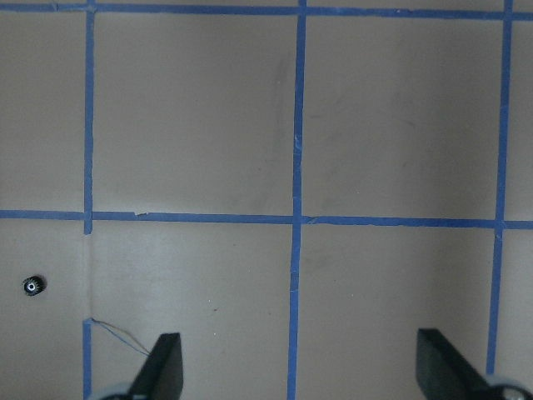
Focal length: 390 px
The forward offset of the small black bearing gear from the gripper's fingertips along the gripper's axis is 28.5 centimeters.
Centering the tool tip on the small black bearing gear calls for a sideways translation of 28.7 centimeters to the left.
